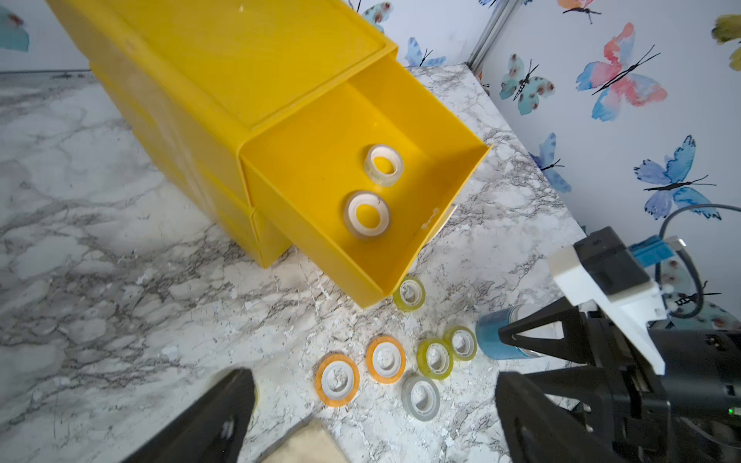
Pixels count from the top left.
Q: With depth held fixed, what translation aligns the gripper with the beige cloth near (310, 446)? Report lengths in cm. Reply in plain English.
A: Move 7.0 centimetres to the left and 23.0 centimetres down.
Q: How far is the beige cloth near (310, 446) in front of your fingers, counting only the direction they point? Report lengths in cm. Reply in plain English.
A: That'd be 9.3 centimetres.
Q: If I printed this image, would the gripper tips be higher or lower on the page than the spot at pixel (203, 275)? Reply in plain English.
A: The gripper tips are lower in the image.
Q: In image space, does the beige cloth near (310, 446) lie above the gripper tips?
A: No.
